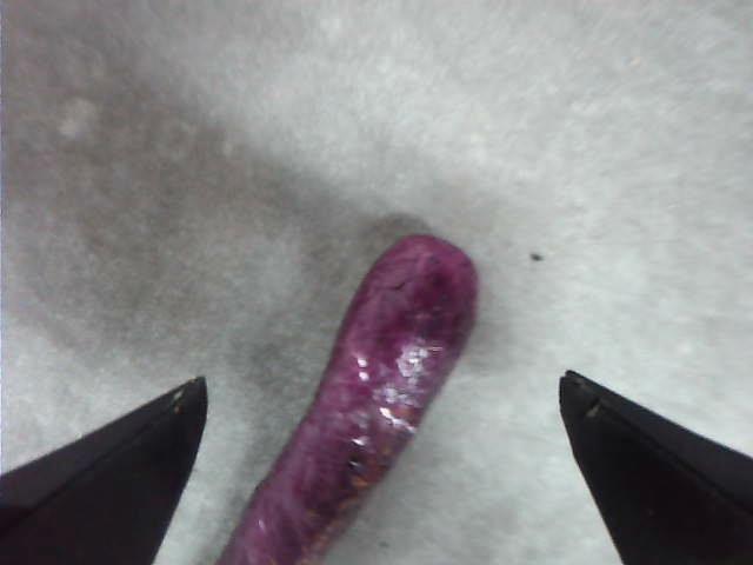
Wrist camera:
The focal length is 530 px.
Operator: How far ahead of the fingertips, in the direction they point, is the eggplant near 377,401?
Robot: approximately 0.023 meters
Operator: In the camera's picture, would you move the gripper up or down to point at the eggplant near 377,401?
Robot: down
